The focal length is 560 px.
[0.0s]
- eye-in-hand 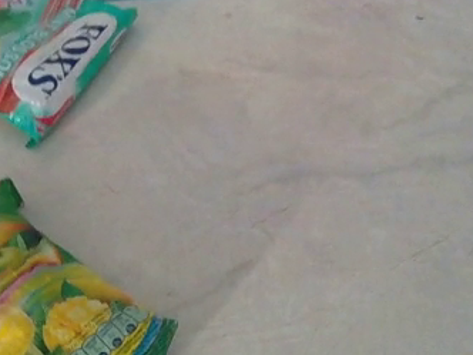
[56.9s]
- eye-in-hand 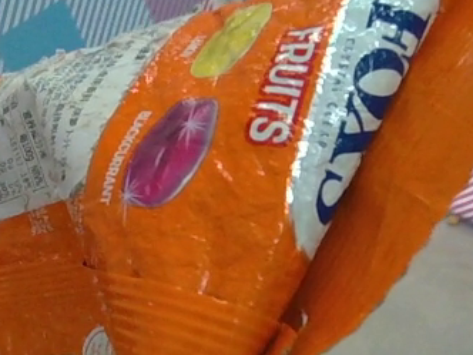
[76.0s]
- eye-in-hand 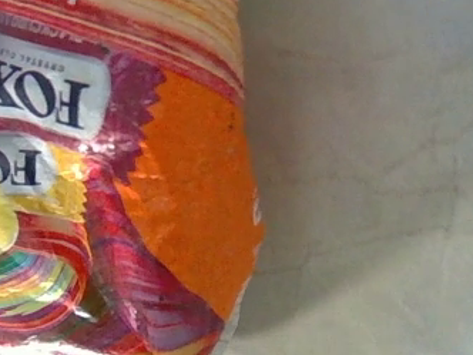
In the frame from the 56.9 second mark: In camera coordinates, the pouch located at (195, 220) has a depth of 6.7 cm.
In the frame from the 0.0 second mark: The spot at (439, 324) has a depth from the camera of 27.6 cm.
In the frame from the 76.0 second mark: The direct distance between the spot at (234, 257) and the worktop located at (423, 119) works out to 3.7 cm.
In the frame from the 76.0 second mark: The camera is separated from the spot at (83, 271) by 8.5 cm.
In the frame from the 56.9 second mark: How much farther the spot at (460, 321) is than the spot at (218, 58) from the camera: 48.1 cm.
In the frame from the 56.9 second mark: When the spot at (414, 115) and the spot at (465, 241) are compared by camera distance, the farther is the spot at (465, 241).
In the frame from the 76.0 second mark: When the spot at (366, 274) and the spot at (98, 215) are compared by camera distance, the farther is the spot at (366, 274).
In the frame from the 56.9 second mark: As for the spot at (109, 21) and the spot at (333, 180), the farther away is the spot at (109, 21).
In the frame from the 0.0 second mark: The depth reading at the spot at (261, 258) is 29.8 cm.
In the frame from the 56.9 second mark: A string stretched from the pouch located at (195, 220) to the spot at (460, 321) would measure 55.4 cm.
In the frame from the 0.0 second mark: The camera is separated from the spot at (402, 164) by 33.5 cm.
